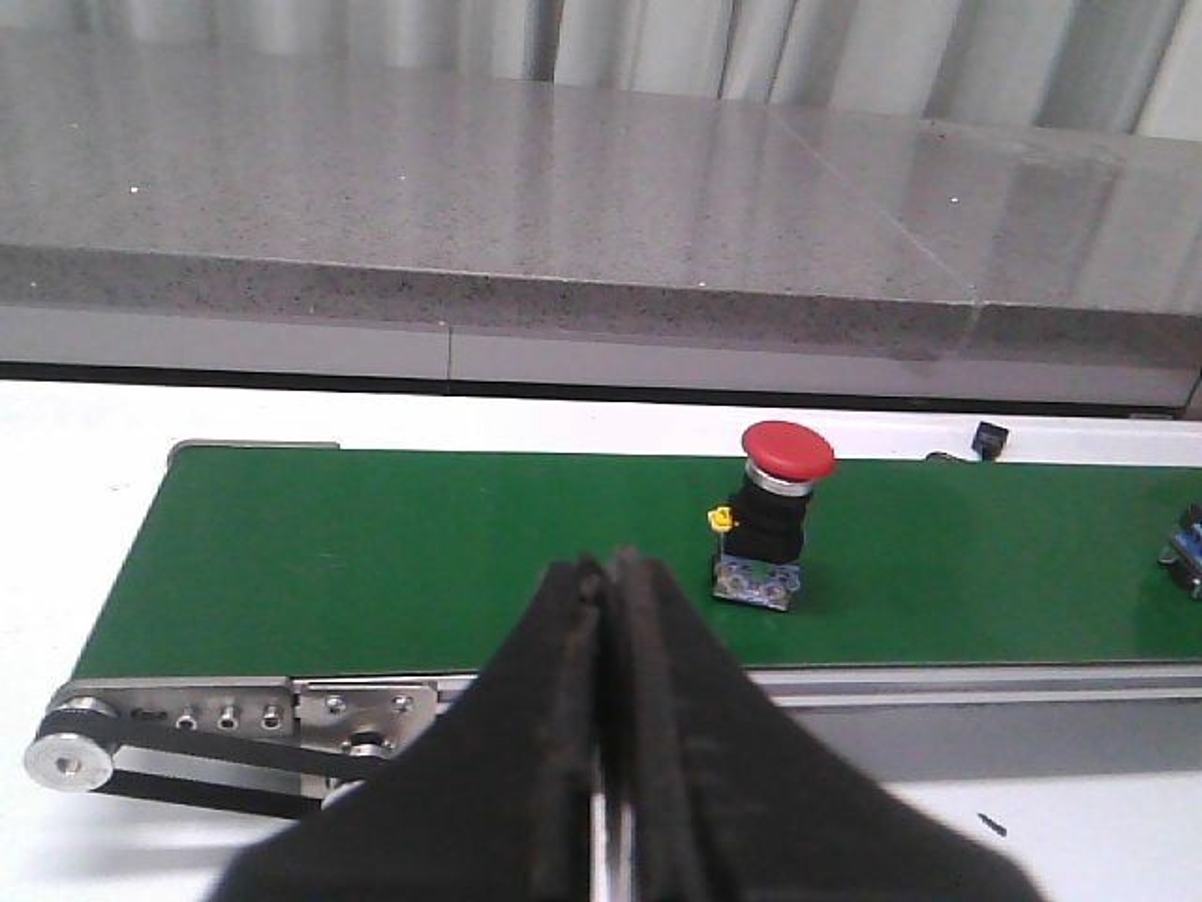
### Quick check: width of the red-capped button at (x=791, y=451)?
approximately 3.6 cm

